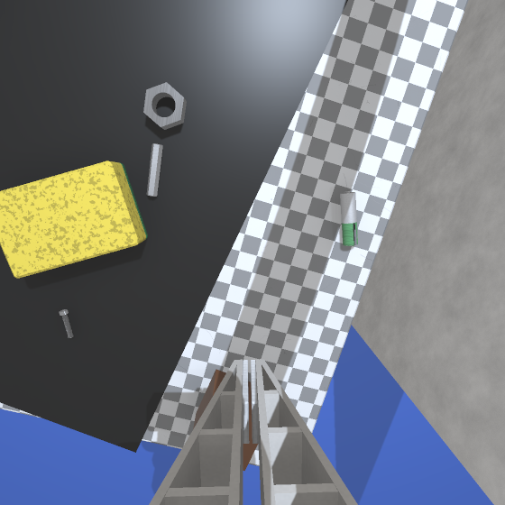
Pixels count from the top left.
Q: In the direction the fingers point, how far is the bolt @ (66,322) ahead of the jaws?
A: I'd say 22.6 cm.
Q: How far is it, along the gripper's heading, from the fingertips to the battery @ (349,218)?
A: 22.4 cm ahead.
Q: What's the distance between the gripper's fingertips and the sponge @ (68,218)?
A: Something like 24.9 cm.
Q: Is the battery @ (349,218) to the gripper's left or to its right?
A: My answer: right.
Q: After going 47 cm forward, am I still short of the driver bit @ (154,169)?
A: no
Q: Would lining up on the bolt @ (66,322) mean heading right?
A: no
